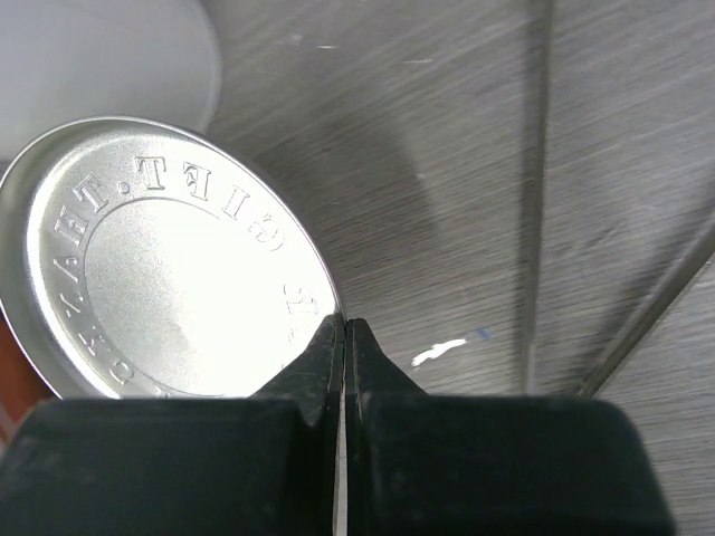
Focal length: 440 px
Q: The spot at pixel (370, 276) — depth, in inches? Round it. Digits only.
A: 9
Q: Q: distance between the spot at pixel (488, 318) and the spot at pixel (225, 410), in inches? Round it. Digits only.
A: 8
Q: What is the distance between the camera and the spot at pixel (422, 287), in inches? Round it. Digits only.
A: 9
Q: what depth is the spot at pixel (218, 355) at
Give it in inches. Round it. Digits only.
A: 7
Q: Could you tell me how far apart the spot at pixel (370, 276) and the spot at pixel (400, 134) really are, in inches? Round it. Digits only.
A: 3
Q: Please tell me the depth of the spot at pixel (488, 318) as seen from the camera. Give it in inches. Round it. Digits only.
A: 9
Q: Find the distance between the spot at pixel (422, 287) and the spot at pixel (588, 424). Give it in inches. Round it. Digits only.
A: 8
